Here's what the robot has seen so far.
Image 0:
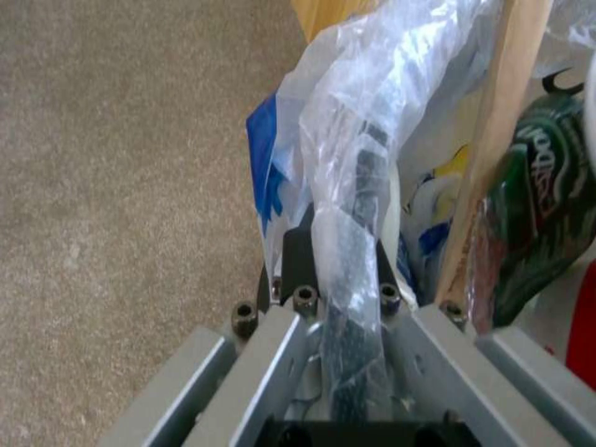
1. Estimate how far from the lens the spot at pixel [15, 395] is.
336 millimetres.
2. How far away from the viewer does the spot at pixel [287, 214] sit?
149 millimetres.
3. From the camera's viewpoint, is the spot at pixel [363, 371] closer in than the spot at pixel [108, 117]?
Yes.
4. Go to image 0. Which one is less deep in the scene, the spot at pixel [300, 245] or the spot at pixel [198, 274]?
The spot at pixel [300, 245].
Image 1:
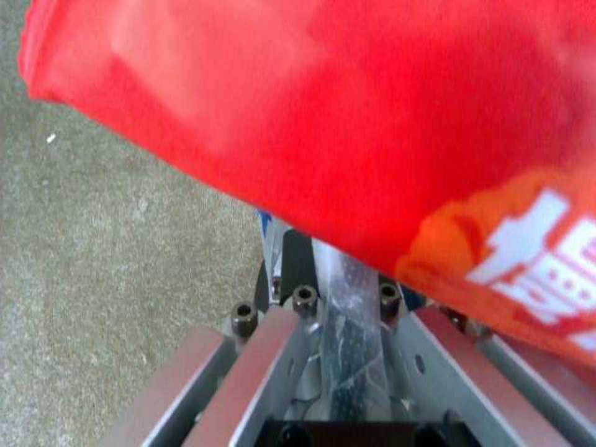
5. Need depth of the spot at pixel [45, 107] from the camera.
429 millimetres.
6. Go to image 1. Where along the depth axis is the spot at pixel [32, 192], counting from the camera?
396 millimetres.
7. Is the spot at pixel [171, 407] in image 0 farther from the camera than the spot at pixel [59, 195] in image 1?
No.
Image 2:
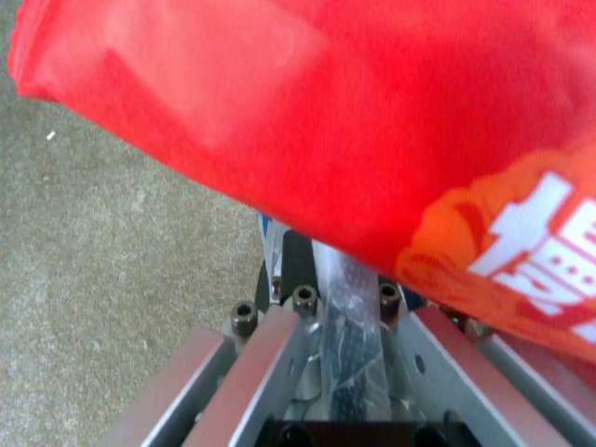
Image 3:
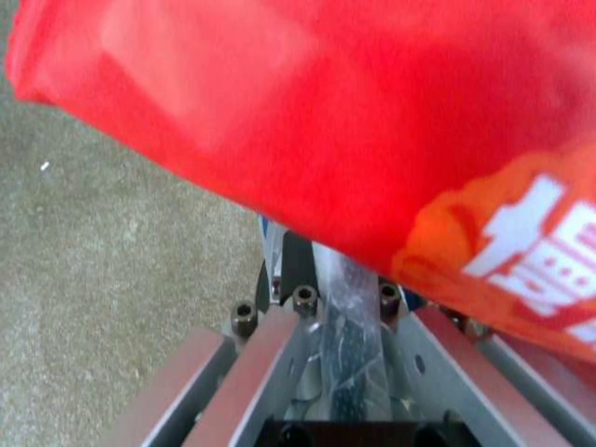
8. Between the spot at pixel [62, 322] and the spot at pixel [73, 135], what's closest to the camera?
The spot at pixel [62, 322].
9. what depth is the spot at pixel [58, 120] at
461 millimetres.
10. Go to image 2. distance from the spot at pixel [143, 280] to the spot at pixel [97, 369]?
94 millimetres.
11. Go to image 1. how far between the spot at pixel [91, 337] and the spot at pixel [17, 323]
82 millimetres.
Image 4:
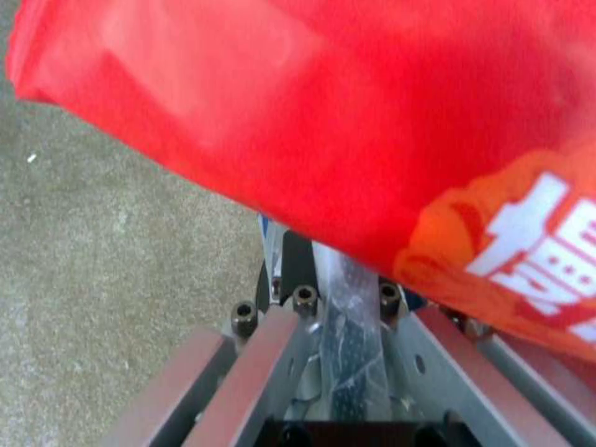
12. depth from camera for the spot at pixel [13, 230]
406 millimetres.
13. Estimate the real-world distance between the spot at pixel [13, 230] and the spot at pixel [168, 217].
197 millimetres.
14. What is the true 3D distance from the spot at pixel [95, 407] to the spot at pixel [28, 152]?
294 millimetres.
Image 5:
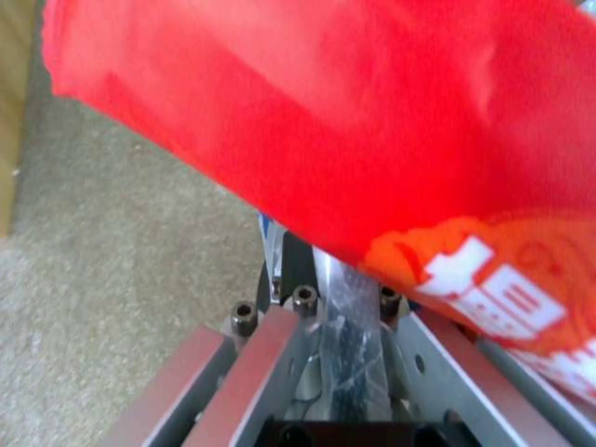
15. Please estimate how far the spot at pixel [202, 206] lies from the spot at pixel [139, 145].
113 millimetres.
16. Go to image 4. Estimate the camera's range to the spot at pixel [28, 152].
437 millimetres.
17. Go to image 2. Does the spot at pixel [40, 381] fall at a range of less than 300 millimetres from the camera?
No.
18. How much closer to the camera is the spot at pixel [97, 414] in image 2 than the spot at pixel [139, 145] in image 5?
68 millimetres.
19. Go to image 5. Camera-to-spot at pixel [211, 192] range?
425 millimetres.
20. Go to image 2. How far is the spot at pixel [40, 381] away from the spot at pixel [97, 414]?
72 millimetres.
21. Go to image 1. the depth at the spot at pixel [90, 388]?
353 millimetres.
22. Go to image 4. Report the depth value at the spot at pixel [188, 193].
467 millimetres.
